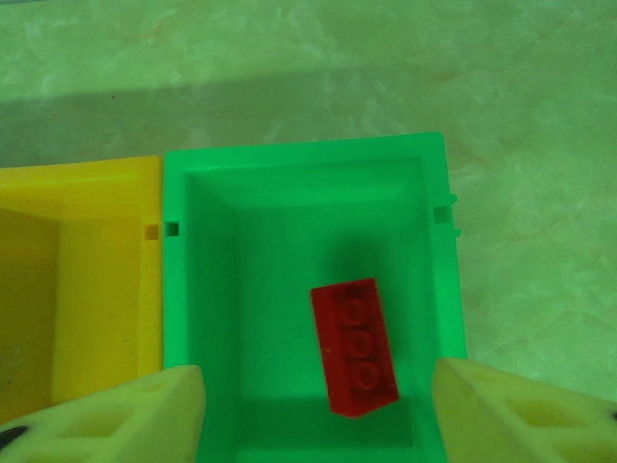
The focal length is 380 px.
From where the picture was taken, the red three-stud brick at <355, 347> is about 0.184 m away.
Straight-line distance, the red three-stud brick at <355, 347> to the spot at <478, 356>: 0.082 m.
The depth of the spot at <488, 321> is 0.217 m.
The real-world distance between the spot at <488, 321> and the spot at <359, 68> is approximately 0.176 m.
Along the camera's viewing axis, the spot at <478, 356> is 0.215 m out.
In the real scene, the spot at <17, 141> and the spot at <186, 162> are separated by 0.185 m, point to point.
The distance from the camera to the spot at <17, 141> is 0.261 m.
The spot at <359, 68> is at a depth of 0.244 m.
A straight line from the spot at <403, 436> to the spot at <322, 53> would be 0.241 m long.
